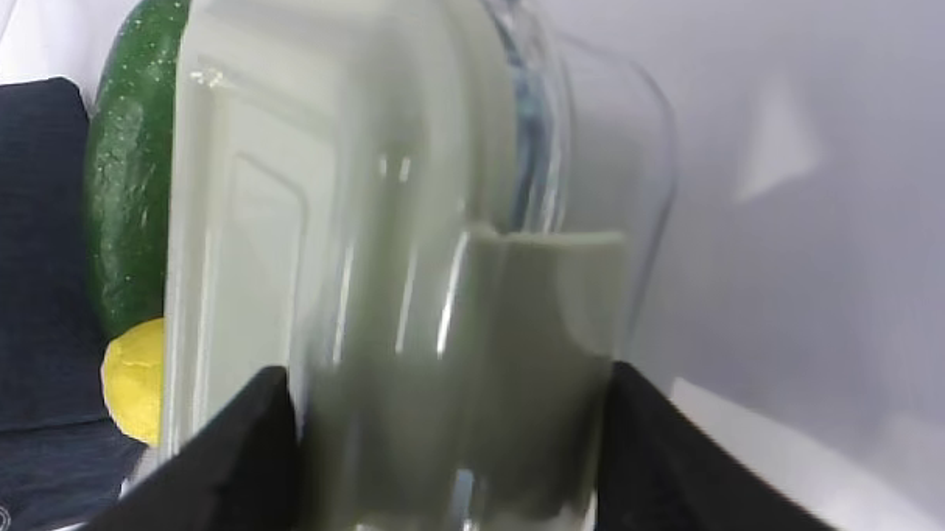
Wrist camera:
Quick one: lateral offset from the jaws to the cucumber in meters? Left: 0.110 meters
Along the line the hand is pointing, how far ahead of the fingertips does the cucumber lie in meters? 0.174 meters
